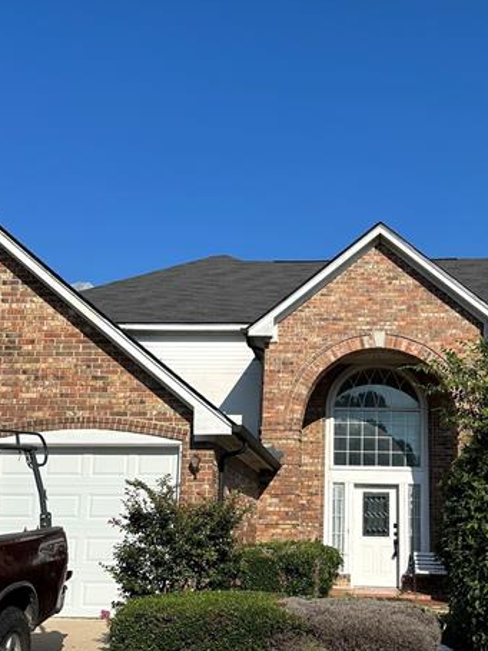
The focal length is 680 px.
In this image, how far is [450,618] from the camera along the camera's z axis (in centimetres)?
735

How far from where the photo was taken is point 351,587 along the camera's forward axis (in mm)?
14423

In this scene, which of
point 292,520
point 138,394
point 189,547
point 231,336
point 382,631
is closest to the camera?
point 382,631

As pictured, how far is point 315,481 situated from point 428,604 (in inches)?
141

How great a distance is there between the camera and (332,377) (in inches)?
628

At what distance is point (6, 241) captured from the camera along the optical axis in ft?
40.0

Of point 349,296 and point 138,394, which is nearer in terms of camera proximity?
point 138,394

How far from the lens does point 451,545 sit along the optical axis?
7.17m

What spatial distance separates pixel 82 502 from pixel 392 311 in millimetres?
7399

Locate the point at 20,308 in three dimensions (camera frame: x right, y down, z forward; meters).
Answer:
(-3.75, -0.25, 12.05)

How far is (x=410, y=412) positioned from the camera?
51.4ft

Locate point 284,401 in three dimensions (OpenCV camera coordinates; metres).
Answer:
(0.84, 1.59, 14.21)

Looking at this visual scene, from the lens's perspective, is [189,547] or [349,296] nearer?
[189,547]

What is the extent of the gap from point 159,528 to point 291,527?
637 centimetres

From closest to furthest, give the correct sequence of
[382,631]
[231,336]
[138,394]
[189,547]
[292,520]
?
1. [382,631]
2. [189,547]
3. [138,394]
4. [292,520]
5. [231,336]

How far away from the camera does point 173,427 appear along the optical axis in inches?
427

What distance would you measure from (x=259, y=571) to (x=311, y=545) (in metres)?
1.63

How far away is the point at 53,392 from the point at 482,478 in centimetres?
722

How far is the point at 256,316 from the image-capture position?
684 inches

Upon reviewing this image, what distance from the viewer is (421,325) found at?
14200 millimetres

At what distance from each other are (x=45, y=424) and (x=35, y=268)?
8.64ft

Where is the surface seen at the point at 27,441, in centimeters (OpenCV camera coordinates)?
(-363, 198, 1174)
